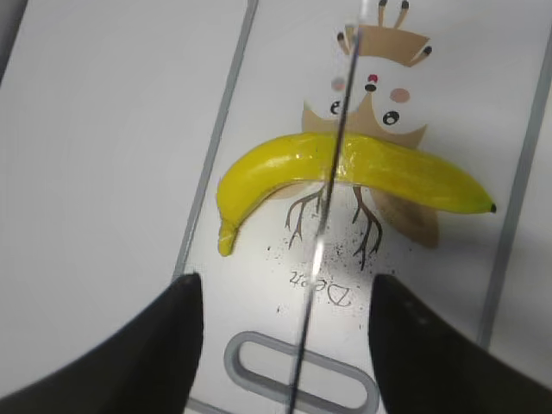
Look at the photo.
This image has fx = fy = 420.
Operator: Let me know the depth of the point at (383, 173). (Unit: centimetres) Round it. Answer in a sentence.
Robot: The point at (383, 173) sits 27 cm from the camera.
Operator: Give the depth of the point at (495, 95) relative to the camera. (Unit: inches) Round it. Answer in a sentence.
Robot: In this image, the depth of the point at (495, 95) is roughly 11 in.
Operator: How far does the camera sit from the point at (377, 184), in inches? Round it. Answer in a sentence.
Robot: The depth of the point at (377, 184) is 11 in.
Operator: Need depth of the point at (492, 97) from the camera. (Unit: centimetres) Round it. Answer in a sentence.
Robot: Looking through the camera, the point at (492, 97) is about 29 cm away.
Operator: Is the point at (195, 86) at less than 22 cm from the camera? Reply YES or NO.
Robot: NO
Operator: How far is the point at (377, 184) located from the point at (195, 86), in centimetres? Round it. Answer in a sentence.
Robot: The point at (195, 86) lies at a distance from the point at (377, 184) of about 17 cm.
